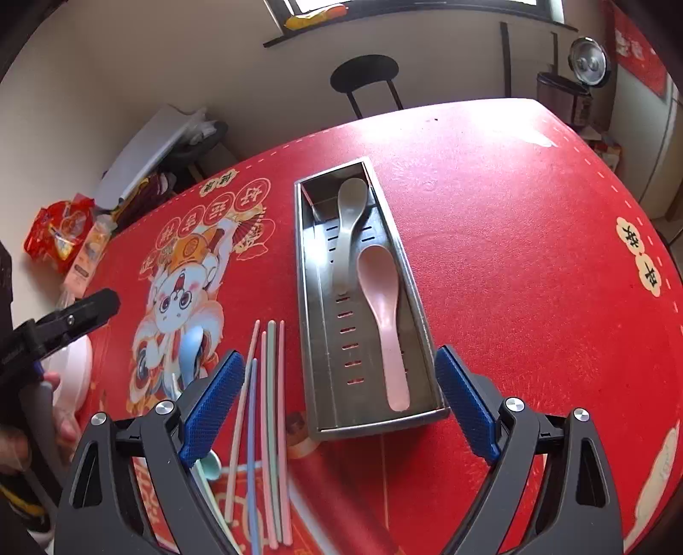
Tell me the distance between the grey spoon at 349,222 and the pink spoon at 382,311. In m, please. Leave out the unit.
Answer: 0.113
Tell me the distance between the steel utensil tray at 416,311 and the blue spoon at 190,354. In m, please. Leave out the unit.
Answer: 0.249
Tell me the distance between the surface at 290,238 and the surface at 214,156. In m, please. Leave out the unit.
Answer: 1.069
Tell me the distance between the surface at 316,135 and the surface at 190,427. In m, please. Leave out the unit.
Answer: 0.506
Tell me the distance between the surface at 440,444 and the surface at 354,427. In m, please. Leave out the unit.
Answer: 0.074
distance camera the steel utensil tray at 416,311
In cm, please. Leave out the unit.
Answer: 18.4
